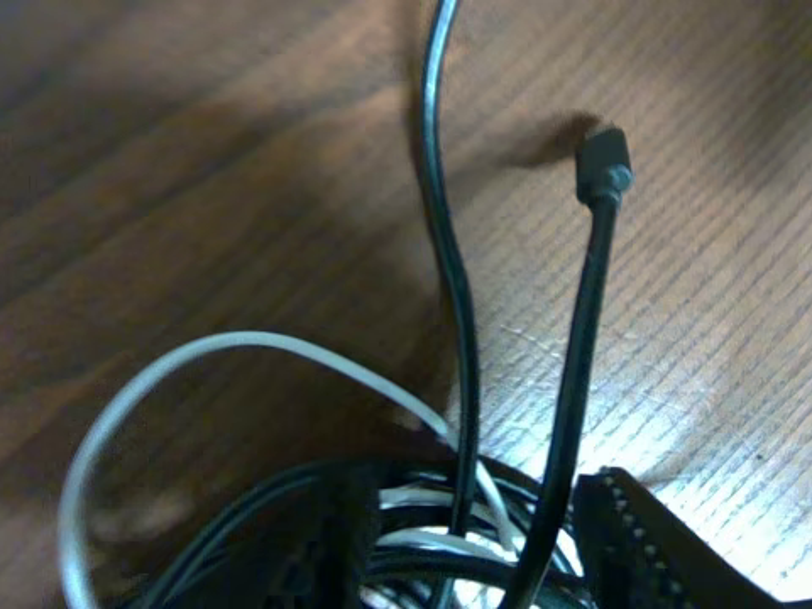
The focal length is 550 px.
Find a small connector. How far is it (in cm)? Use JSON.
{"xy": [603, 163], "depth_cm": 11.5}
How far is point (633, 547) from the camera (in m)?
0.071
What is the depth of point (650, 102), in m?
0.138
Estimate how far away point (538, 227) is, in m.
0.134
